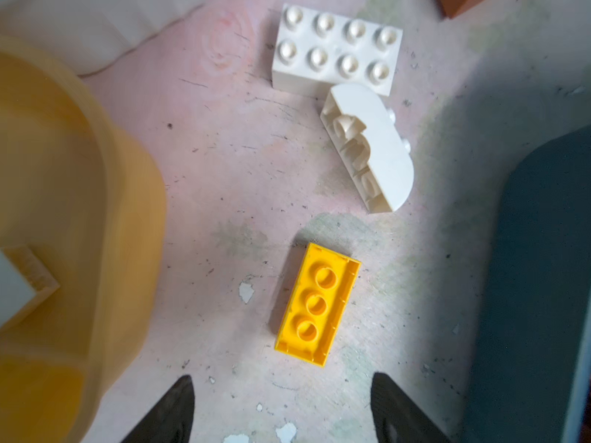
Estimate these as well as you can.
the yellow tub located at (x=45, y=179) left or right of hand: left
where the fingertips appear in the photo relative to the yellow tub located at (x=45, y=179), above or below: below
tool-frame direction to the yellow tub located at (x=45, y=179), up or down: up
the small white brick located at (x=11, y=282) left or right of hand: left
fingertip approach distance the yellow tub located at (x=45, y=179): 9cm
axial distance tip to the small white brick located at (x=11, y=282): 5cm
